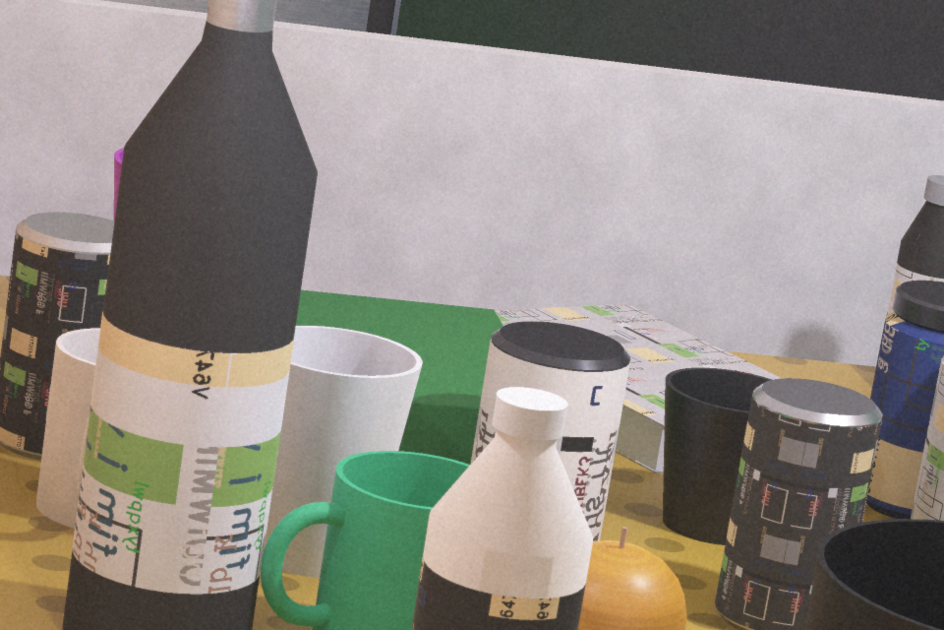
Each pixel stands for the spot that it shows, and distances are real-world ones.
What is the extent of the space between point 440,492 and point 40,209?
74.9 cm

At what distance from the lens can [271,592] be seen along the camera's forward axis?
5.333 ft

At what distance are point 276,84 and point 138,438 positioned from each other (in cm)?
17.1

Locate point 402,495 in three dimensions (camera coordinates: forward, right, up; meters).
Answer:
(1.692, -0.033, -0.087)

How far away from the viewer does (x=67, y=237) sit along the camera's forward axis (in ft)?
6.03

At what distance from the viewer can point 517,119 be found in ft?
7.88

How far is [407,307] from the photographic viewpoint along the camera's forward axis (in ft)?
6.75

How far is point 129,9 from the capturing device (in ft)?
7.68

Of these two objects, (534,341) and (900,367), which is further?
(900,367)

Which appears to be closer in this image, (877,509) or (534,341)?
(534,341)

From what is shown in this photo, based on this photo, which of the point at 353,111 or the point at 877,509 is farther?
the point at 353,111

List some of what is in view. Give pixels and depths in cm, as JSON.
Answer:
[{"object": "bottle", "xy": [508, 531], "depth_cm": 144.3}, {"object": "can", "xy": [793, 496], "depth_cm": 174.4}]

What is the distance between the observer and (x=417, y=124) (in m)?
2.39

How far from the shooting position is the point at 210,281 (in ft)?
5.09

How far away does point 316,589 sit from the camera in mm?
1741

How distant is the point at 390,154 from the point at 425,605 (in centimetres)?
95.7

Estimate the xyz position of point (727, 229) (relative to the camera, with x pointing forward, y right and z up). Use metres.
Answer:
(2.448, 0.178, 0.059)

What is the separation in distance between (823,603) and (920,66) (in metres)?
3.08
